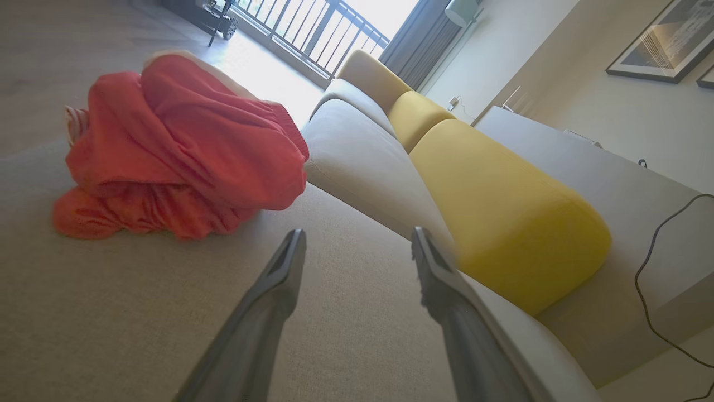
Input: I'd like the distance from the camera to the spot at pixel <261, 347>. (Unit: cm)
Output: I'd estimate 6.7 centimeters.
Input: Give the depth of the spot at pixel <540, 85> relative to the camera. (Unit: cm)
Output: I'd say 179.6 centimeters.
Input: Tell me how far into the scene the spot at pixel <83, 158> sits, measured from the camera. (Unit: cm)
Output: I'd say 18.8 centimeters.
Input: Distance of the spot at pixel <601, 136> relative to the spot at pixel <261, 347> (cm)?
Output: I get 183.7 centimeters.
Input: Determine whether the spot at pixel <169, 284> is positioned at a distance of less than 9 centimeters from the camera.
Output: No.
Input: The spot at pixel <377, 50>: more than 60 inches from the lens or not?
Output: Yes.
